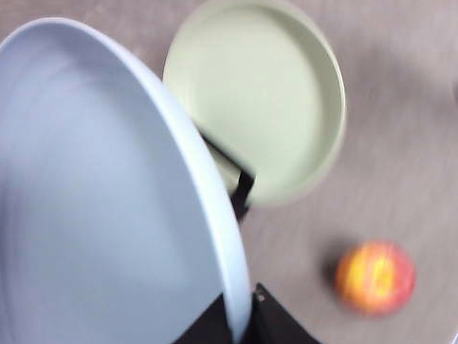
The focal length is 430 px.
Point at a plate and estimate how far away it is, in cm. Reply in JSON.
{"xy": [251, 68], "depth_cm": 43.5}
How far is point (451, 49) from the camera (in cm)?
64.1
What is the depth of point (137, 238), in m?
0.162
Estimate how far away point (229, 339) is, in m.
0.099
